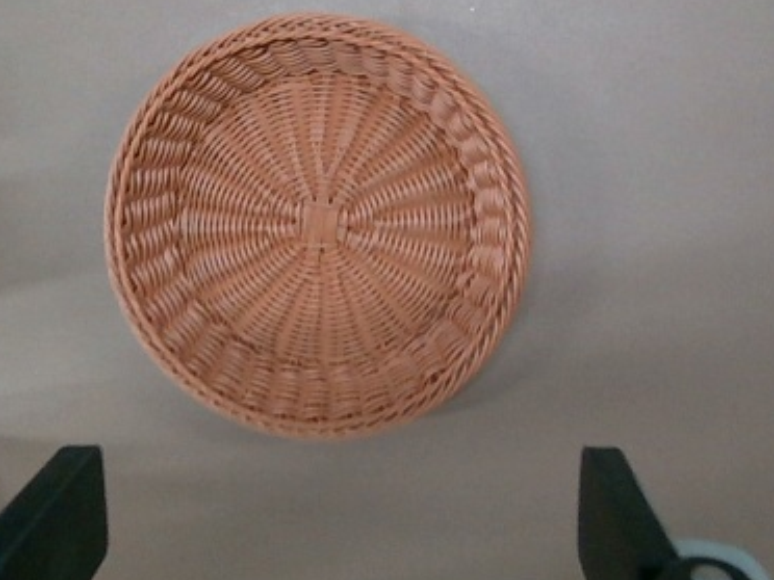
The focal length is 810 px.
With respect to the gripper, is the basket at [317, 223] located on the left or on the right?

left

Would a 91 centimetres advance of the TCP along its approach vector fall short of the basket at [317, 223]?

no

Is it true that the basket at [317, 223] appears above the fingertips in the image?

yes

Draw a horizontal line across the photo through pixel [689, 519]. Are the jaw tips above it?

yes

